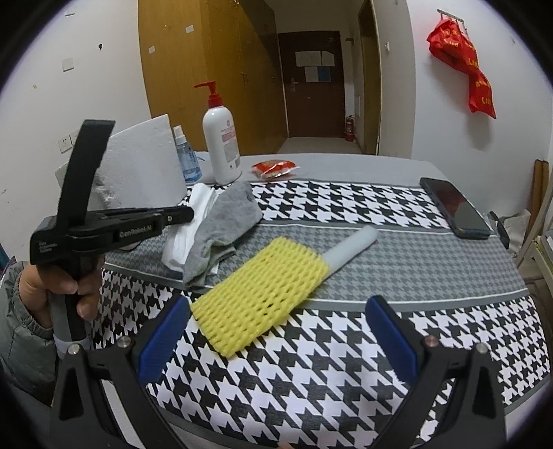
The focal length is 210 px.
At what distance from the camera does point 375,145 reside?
92.05 inches

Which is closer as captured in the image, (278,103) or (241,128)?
(241,128)

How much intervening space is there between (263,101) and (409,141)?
1.81m

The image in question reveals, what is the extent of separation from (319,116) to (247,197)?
12.087 feet

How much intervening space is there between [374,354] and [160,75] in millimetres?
1827

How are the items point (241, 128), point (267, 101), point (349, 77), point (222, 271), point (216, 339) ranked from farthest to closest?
point (349, 77), point (267, 101), point (241, 128), point (222, 271), point (216, 339)

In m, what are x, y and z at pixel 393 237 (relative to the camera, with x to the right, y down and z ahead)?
(0.137, 0.002, 0.224)

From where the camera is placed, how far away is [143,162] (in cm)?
25.5

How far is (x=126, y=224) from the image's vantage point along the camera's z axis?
0.12 m

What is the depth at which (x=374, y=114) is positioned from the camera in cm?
209.7

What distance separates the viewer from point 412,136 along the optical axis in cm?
96.9

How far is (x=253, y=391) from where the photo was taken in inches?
4.66

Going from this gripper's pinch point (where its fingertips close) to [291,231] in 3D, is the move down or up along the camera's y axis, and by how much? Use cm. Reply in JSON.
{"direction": "up", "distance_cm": 4.1}

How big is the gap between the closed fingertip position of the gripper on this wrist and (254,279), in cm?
4.5

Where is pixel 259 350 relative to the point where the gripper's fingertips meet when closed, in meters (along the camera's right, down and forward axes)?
(-0.014, 0.051, 0.015)

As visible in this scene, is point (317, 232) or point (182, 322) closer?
point (182, 322)

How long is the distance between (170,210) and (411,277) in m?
0.25

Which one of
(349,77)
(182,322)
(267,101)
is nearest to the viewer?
(182,322)

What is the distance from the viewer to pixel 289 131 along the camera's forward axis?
138.63 inches

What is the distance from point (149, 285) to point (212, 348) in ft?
0.38

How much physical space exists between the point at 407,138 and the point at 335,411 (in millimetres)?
1434

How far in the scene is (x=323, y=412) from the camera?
0.330 feet

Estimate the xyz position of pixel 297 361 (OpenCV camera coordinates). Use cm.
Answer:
(1.5, 9.1, 13.4)

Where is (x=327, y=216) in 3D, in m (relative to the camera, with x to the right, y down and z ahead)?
(0.065, -0.024, 0.270)

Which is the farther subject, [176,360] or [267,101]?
[267,101]

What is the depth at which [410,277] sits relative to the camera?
176mm

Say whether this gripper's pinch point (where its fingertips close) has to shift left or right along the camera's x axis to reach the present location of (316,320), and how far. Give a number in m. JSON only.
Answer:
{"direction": "right", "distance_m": 0.031}
